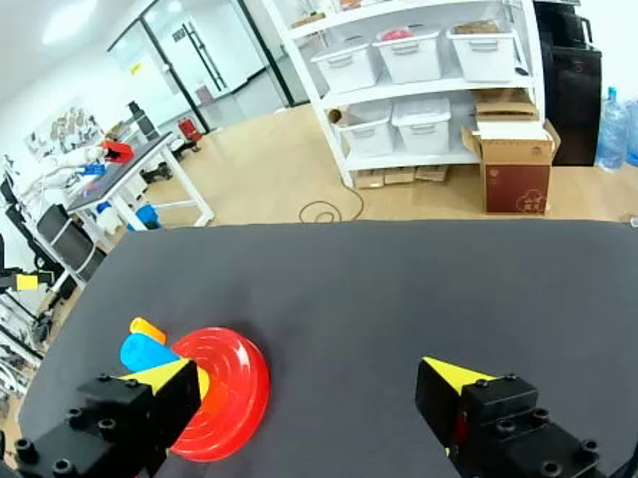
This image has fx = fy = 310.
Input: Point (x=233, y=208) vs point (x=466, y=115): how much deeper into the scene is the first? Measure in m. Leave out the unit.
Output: 0.7
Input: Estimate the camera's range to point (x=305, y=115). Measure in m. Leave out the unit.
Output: 3.1
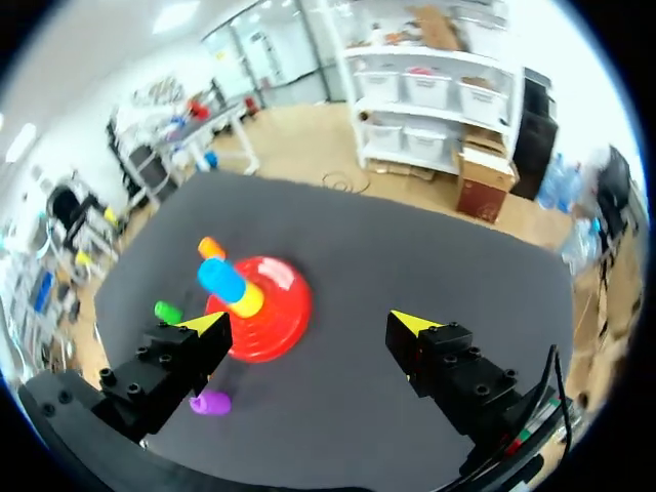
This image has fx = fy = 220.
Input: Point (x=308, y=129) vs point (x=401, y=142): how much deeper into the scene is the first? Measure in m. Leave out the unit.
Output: 1.1
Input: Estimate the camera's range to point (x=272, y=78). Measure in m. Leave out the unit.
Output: 3.2
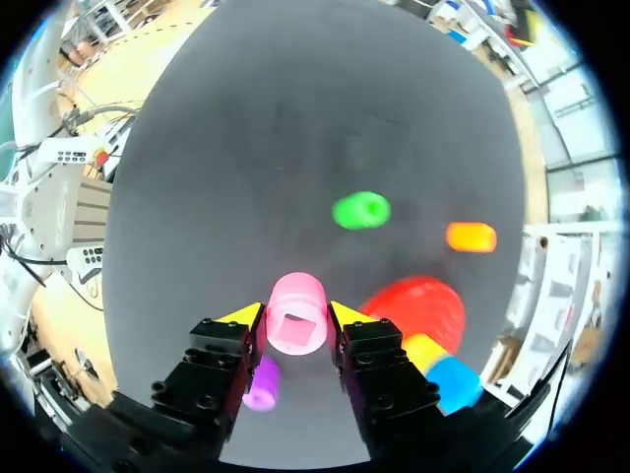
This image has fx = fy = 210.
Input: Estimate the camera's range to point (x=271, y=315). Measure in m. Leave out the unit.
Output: 0.1
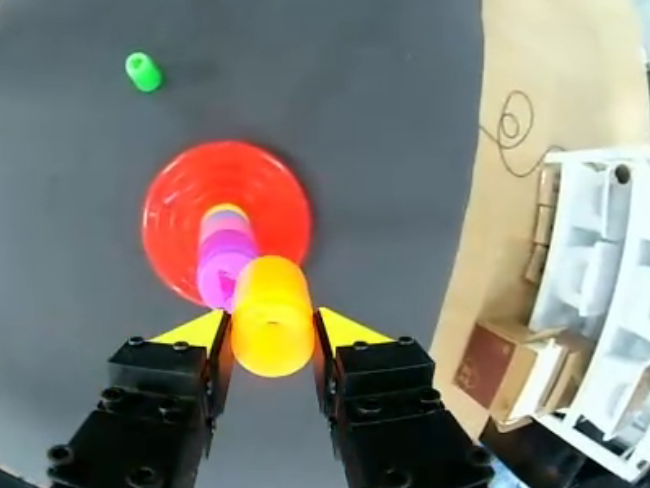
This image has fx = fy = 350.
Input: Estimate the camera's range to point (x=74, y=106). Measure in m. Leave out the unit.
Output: 0.3
